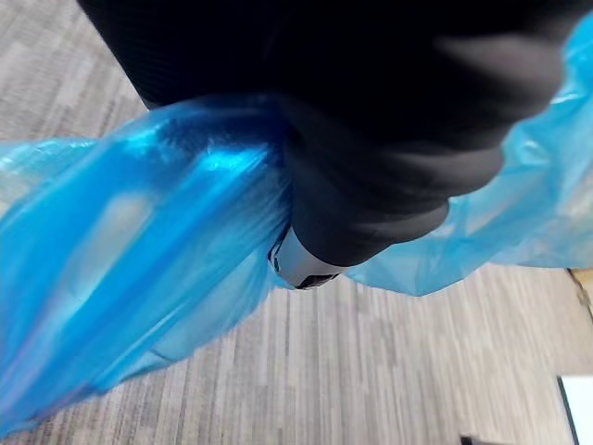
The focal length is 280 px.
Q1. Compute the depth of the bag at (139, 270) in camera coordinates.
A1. 10.0 cm

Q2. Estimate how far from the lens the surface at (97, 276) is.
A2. 9.8 cm

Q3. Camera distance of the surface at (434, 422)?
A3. 107.5 cm

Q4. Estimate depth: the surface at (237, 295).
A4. 13.3 cm

